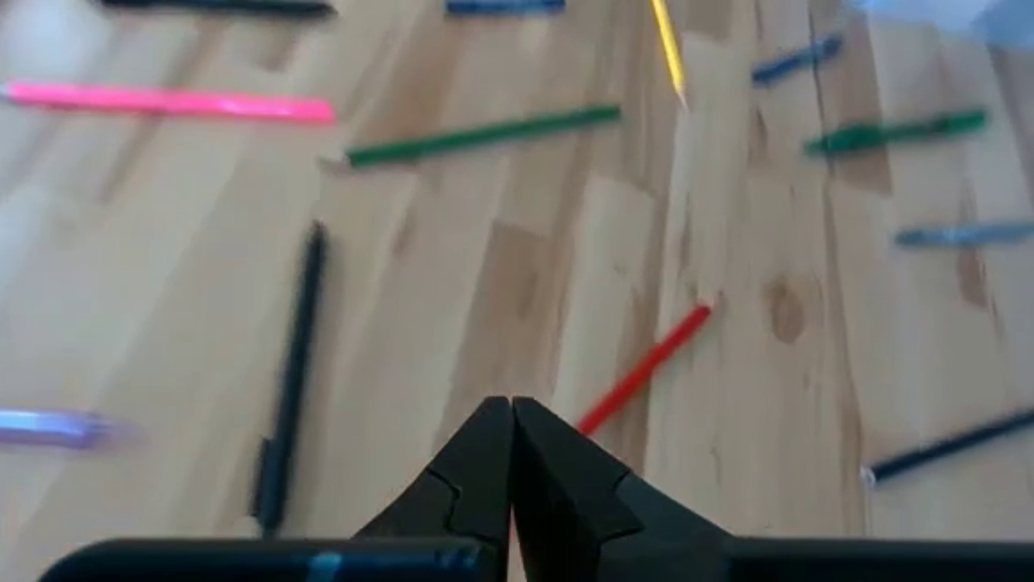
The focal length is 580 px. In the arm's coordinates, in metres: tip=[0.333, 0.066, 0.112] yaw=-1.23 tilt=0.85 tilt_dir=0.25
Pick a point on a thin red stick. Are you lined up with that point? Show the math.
Thin red stick: pixel (640, 368)
Where the gripper would land if it went straight down: (460, 533)
Gap right in the image ≈ 0.081 m
Gap up in the image ≈ 0.072 m
Image right, in the arm's axes = (cos(yaw), sin(yaw)) = (cos(-1.23), sin(-1.23)) = (0.334, -0.942)
Image up, in the arm's axes = (-sin(yaw), cos(yaw)) = (0.942, 0.334)
Move = gap right × image right + gap up × image up = 0.081 × (0.334, -0.942) + 0.072 × (0.942, 0.334) = (0.095, -0.052) m
Goal = tip + move = (0.333, 0.066) + (0.095, -0.052) = (0.428, 0.014) m
Length of the move = √(0.095² + (-0.052)²) = 0.108 m
Lined up (within 0.02 m)? 0.108 ≥ 0.02, so no
